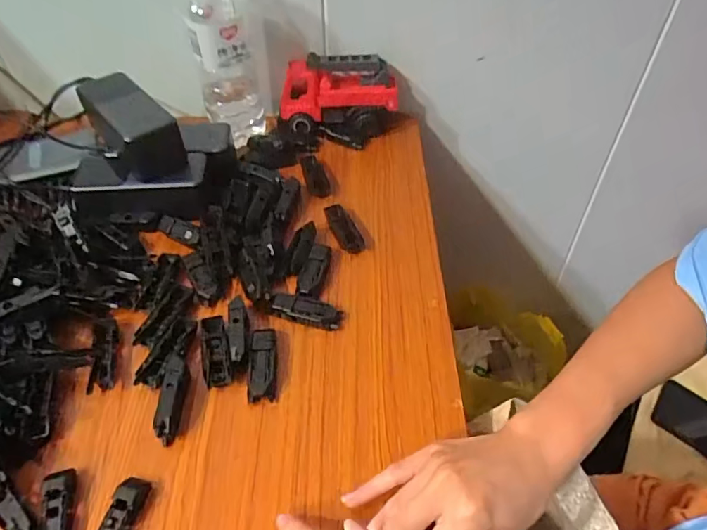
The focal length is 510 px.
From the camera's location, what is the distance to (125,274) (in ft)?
1.536

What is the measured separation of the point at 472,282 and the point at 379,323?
45.8cm

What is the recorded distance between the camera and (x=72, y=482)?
1.139 ft

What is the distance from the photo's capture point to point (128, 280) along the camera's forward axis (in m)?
0.469

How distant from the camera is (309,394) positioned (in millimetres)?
402

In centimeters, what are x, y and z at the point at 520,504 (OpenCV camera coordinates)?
(10.0, 14.4, 30.4)

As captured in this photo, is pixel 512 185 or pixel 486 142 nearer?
pixel 486 142

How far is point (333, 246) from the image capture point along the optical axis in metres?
0.503

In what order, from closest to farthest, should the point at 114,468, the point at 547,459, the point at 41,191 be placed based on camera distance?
the point at 547,459
the point at 114,468
the point at 41,191

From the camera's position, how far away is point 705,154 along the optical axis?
26.53 inches

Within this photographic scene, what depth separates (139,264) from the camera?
19.17 inches

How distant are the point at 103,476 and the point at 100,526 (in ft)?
0.122

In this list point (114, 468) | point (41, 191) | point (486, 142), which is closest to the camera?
point (114, 468)

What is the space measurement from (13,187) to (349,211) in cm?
35.3

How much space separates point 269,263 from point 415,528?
26.4 centimetres

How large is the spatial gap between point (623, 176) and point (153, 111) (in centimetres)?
59.7

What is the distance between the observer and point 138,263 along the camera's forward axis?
48.7cm

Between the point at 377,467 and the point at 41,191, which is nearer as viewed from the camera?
the point at 377,467

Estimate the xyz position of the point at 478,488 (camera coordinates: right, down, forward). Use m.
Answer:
(0.073, 0.131, 0.296)

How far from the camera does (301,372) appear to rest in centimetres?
41.5

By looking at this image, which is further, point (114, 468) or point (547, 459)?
point (114, 468)

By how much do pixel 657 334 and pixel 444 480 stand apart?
17.8 centimetres

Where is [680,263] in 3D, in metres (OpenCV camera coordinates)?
(0.231, -0.001, 0.358)
